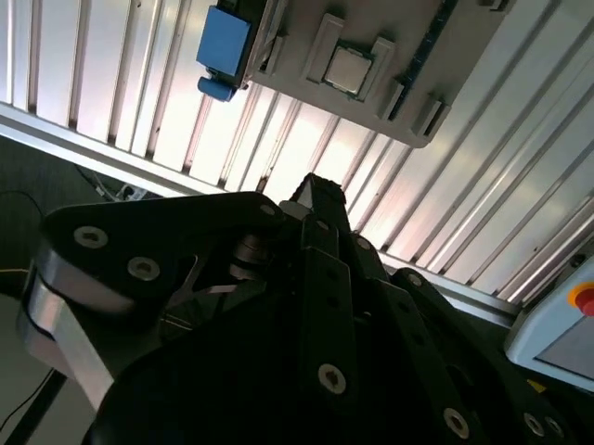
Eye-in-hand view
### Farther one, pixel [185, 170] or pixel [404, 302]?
The farther one is pixel [185, 170].

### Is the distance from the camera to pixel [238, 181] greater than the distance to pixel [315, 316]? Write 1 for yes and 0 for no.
1

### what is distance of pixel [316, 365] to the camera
About 0.068 m.

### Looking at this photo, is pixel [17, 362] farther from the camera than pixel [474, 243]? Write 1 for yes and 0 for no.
1

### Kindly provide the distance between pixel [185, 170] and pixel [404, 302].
I get 0.336 m.

